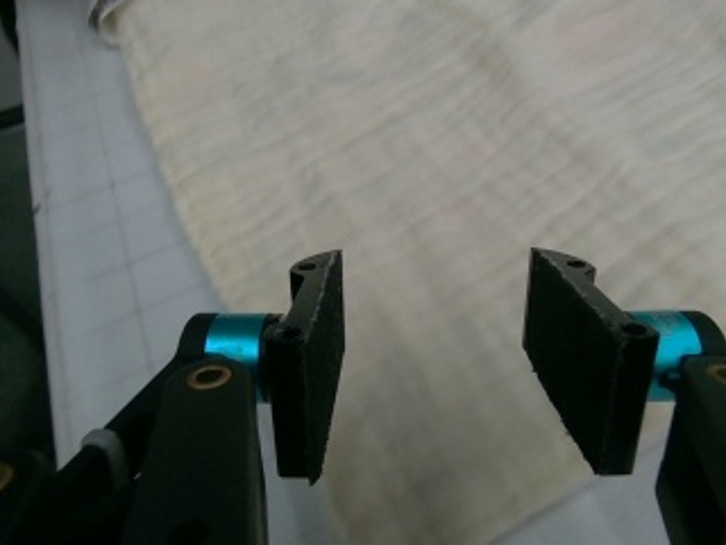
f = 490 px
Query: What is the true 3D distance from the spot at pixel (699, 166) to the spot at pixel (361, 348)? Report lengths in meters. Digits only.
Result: 0.125
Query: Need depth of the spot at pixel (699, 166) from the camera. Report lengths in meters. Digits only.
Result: 0.155
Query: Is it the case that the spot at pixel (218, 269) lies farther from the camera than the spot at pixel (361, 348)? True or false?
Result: true
